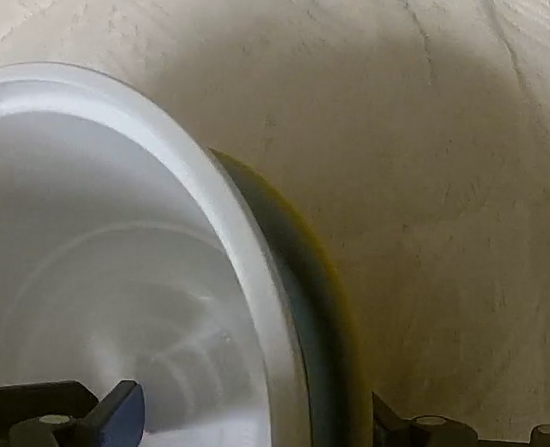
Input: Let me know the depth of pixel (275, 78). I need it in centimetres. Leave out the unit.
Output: 22.2
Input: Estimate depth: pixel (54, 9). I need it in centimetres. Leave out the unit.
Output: 33.4
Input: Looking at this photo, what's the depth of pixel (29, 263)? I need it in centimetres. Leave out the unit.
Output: 13.8
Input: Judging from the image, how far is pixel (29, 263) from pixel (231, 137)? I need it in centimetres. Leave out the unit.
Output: 11.1
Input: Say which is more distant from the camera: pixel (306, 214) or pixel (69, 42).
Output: pixel (69, 42)
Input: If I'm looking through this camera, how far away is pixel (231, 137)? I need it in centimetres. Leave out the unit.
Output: 22.7
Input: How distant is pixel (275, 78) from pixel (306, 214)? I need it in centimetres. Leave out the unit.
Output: 6.2
